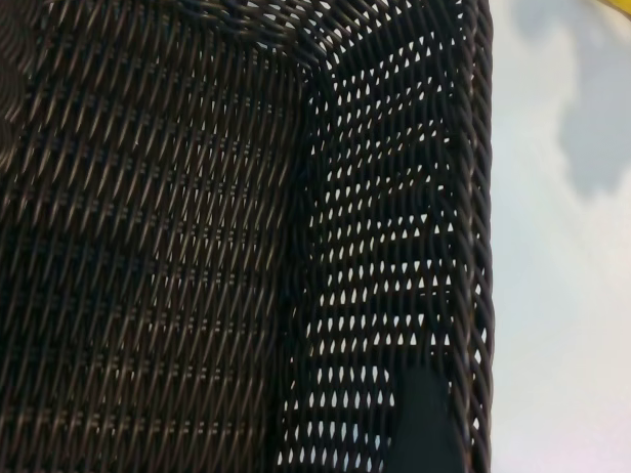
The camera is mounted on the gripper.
distance camera to pixel [536, 126] - 17.0 inches
farthest of pixel [22, 17] and pixel [293, 133] - pixel [293, 133]
depth order pixel [235, 19] vs the basket at [140, 249] - farther - pixel [235, 19]
depth to pixel [529, 105] - 17.0 inches
